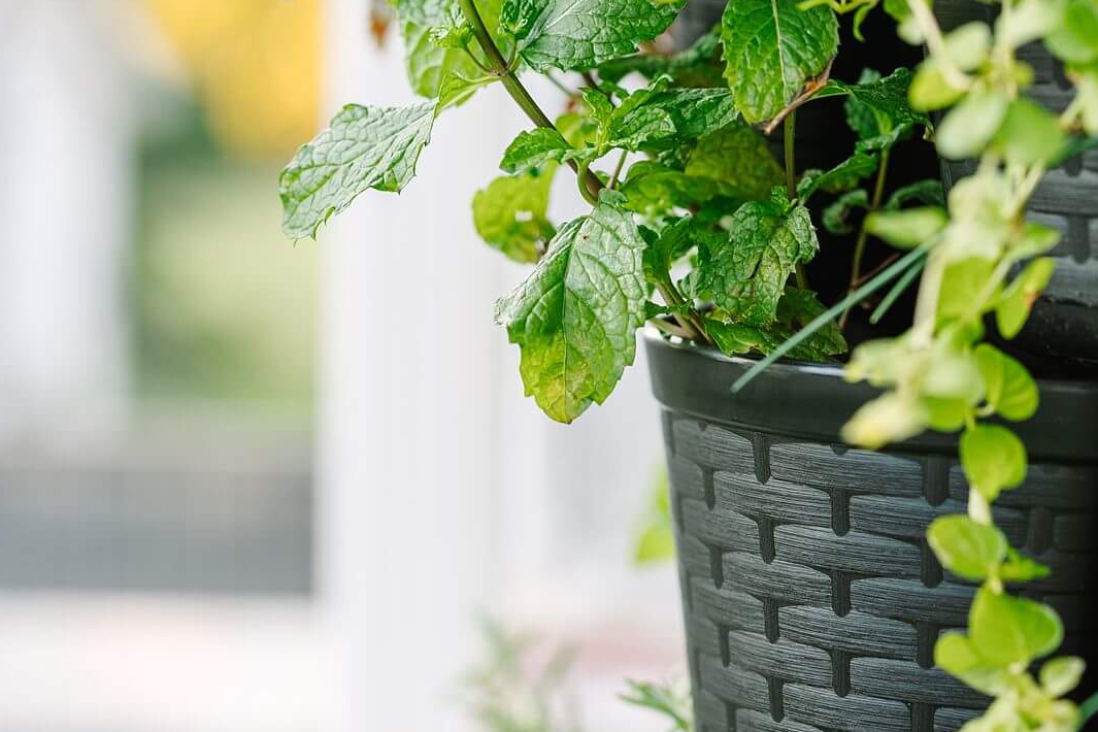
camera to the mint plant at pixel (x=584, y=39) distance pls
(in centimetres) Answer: 56.2 cm
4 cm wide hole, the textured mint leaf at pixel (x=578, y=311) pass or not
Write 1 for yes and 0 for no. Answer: 1
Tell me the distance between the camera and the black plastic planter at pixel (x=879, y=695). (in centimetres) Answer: 55.0 cm
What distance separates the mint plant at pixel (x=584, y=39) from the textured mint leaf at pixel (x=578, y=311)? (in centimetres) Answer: 5.6 cm
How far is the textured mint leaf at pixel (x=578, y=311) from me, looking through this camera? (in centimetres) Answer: 54.9 cm
